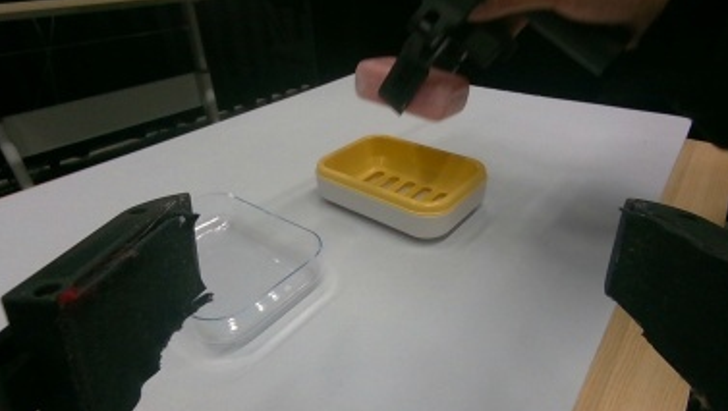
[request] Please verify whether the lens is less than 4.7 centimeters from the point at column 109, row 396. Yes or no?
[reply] no
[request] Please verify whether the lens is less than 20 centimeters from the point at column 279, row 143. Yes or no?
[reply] no
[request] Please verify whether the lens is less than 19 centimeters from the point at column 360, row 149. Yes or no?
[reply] no
